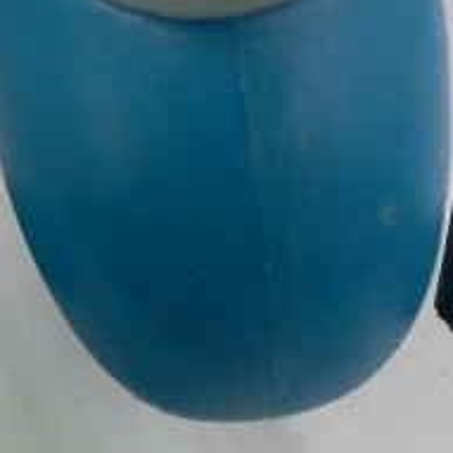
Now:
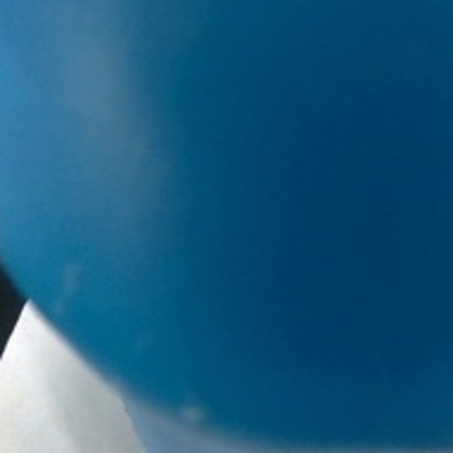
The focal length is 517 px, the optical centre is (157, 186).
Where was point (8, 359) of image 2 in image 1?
hidden
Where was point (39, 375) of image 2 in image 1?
hidden
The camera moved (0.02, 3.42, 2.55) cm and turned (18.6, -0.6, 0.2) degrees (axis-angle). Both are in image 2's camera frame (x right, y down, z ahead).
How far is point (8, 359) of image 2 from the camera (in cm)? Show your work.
In image 1: hidden, so can't triangulate
Depth ≈ 17.1 cm
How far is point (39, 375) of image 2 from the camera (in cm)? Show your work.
In image 1: hidden, so can't triangulate
Depth ≈ 16.6 cm
